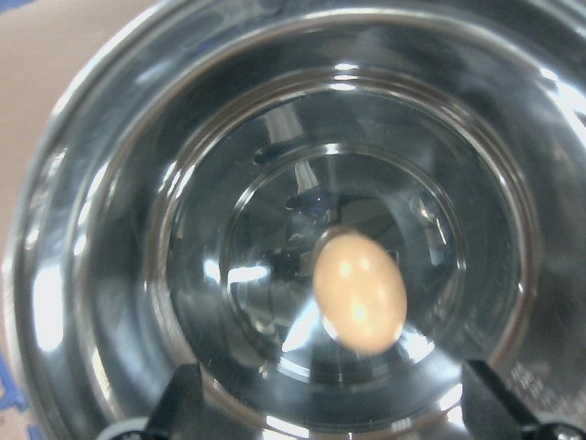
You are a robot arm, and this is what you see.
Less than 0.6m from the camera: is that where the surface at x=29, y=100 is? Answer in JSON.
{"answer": true}
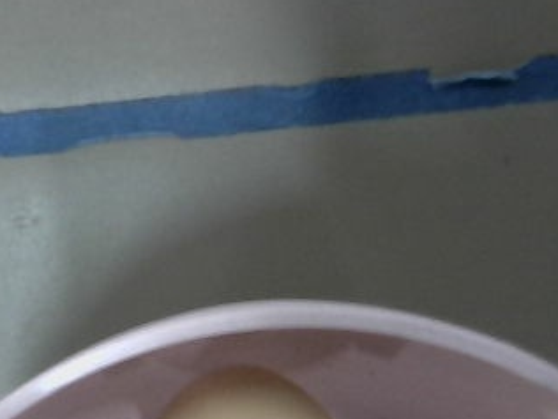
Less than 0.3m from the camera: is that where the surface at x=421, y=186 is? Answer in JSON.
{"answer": true}
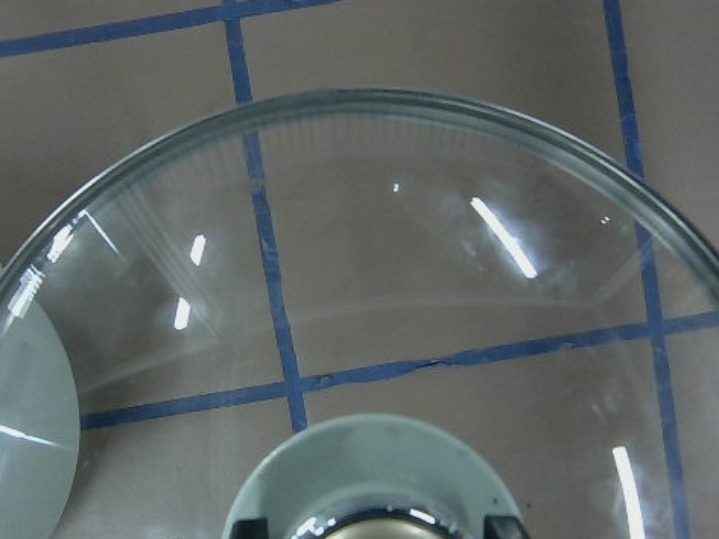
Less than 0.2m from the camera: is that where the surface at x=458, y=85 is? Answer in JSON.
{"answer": false}
